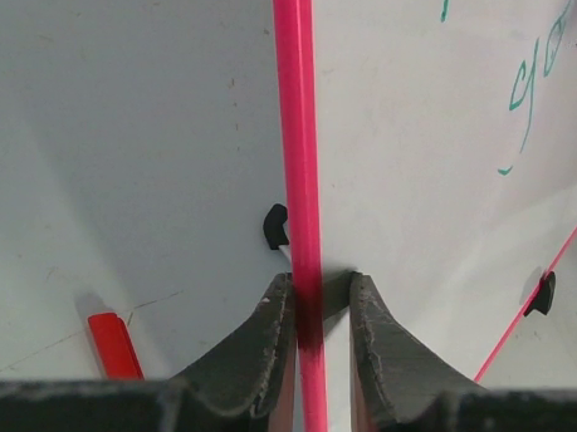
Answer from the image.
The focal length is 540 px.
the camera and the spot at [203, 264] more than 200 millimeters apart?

Yes

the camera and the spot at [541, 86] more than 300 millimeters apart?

No

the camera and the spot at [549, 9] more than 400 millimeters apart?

No

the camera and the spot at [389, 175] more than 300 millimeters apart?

No

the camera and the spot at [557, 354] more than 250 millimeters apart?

Yes

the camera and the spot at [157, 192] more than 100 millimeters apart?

Yes

